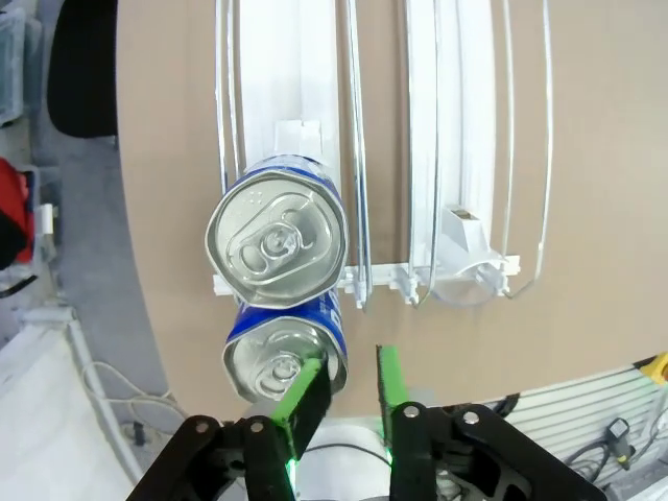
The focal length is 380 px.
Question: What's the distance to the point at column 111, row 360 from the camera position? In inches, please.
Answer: I'd estimate 52.1 inches.

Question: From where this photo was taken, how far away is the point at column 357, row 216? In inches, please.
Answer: It's 10.7 inches away.

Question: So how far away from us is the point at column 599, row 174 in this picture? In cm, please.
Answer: The camera is 27.8 centimeters from the point at column 599, row 174.

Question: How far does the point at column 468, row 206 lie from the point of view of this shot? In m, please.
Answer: Its depth is about 0.272 meters.

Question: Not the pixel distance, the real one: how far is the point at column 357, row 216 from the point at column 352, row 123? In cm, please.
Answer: approx 6.7 centimeters

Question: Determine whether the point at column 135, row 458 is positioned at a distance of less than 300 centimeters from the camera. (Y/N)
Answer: Y

